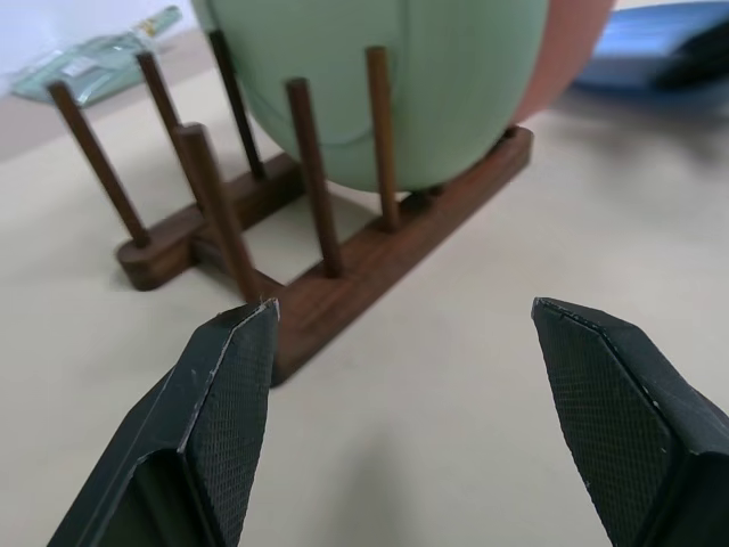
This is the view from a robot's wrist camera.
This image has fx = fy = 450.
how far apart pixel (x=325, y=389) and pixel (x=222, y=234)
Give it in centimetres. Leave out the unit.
6.5
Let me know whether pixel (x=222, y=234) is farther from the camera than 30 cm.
no
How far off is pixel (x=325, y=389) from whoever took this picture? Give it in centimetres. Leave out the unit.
16.3
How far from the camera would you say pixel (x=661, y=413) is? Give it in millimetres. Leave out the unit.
62
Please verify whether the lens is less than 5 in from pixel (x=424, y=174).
no
